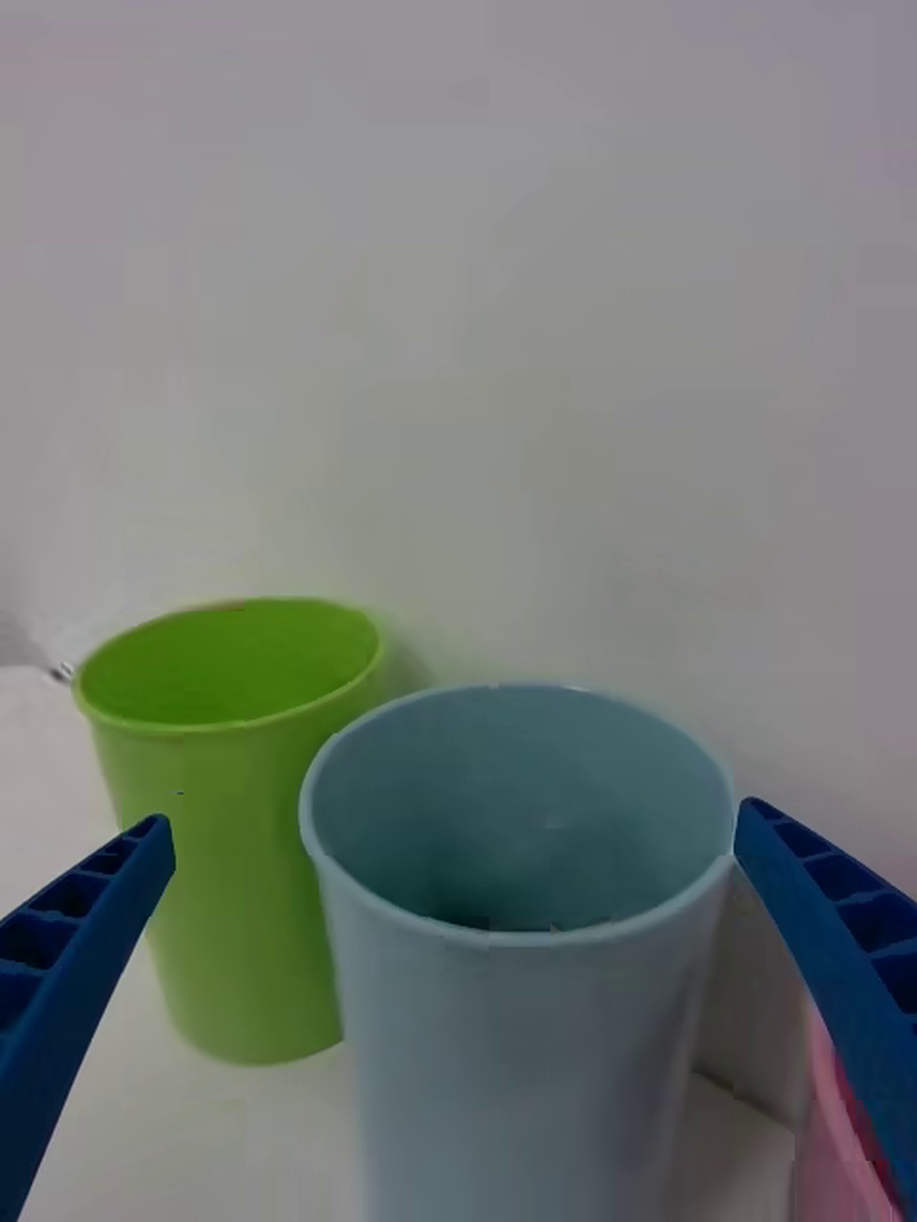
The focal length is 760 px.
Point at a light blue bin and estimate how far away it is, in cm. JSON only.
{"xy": [520, 940], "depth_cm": 21.7}
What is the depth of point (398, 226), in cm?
36.3
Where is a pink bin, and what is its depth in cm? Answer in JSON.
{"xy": [835, 1165], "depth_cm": 17.0}
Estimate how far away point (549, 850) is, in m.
0.38
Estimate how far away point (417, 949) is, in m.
0.23
